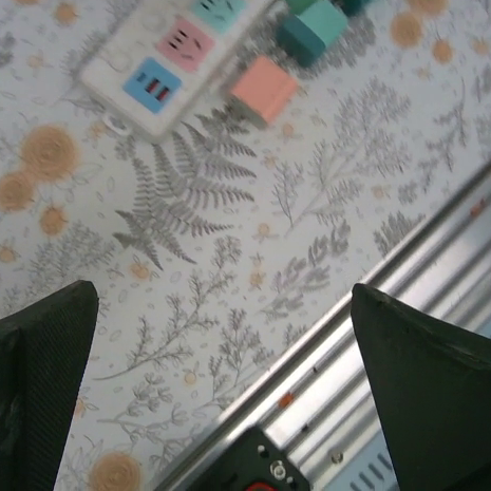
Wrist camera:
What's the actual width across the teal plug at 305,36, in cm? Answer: 3.6 cm
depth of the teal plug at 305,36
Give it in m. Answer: 0.336 m
